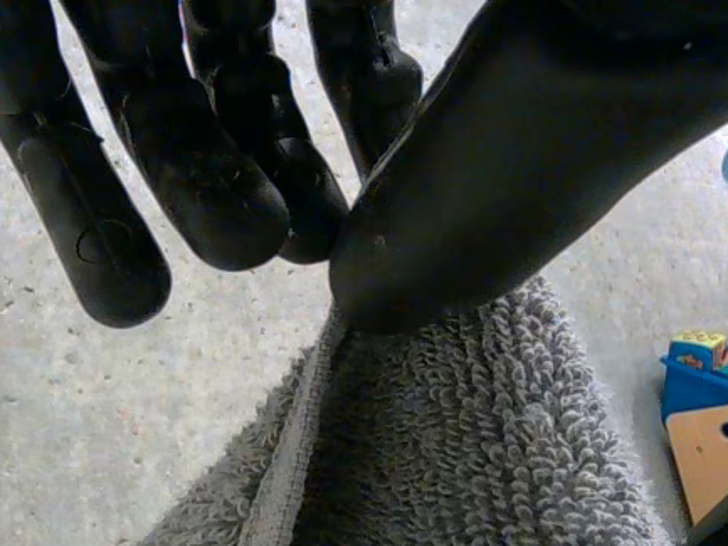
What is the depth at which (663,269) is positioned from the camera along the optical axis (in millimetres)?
1449

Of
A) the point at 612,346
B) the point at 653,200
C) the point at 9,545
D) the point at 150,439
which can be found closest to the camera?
the point at 9,545

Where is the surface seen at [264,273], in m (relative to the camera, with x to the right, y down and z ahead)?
(-0.126, 0.001, 0.831)

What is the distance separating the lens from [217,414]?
72.2 centimetres

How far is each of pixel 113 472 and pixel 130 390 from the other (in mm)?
85

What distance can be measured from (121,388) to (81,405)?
45 mm

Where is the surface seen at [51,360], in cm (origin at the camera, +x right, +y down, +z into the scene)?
(-30.7, 8.6, 62.5)

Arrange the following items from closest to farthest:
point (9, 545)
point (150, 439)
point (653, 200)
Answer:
1. point (9, 545)
2. point (150, 439)
3. point (653, 200)

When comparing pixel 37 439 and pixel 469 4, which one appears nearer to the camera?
pixel 37 439

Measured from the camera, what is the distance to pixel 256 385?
767 millimetres

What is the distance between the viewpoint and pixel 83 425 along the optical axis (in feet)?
2.05

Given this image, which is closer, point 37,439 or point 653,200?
point 37,439

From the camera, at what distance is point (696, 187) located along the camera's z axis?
65.69 inches

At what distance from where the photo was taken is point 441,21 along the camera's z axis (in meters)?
1.22

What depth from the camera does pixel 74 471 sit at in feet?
1.98

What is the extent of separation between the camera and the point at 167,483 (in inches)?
25.93

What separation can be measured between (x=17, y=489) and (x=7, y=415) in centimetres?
6.9

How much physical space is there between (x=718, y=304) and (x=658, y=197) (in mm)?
287

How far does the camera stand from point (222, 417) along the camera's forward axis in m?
0.72

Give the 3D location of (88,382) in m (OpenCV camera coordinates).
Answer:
(-0.277, 0.110, 0.641)

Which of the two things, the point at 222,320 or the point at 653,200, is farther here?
the point at 653,200

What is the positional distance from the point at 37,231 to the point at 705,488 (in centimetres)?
115.3

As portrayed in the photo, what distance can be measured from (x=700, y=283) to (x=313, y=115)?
1.03 metres
